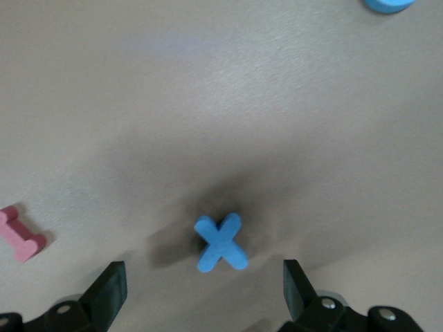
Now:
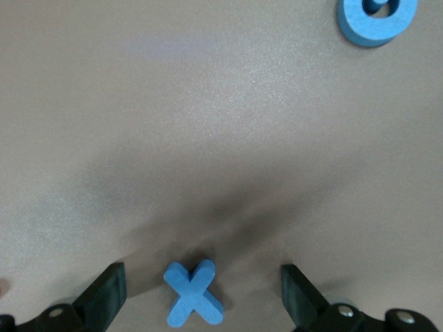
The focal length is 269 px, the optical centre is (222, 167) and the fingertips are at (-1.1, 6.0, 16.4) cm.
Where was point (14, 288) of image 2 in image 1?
[47, 248]
